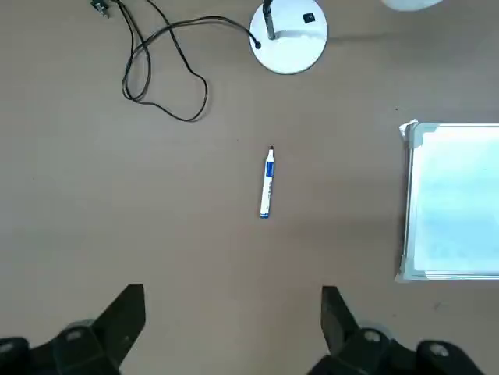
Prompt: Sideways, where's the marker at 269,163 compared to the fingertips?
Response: Right by 1.4 inches.

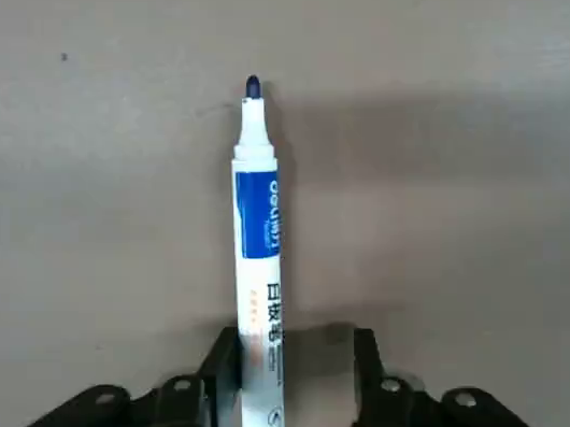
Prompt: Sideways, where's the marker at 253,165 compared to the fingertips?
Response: Left by 0.5 inches.

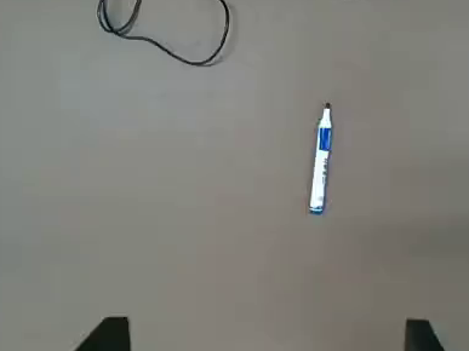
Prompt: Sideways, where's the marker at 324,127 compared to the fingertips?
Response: Right by 1.4 inches.

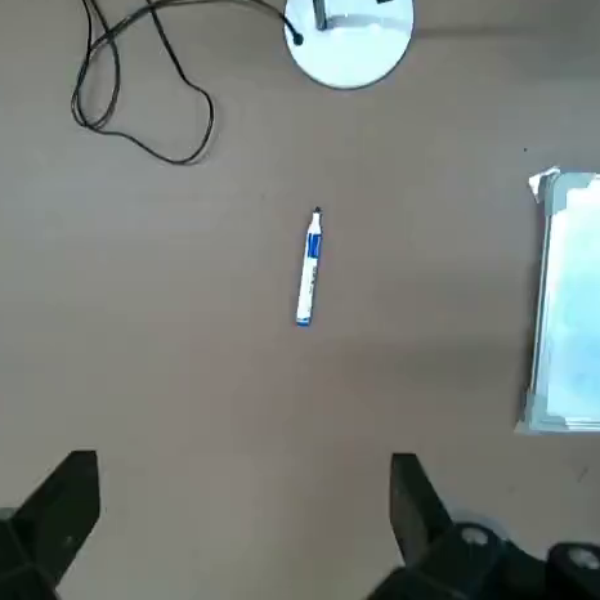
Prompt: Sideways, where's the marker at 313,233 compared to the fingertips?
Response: Right by 1.8 inches.

